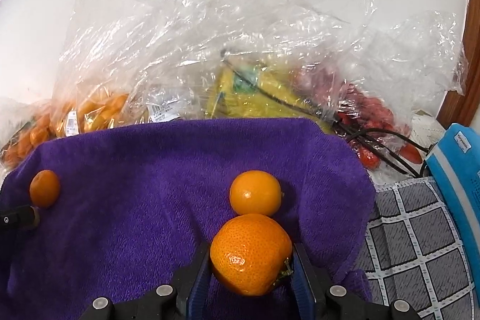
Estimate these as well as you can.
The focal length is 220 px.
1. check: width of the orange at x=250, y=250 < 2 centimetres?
no
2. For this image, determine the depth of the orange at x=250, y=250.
It's 9.7 centimetres away.
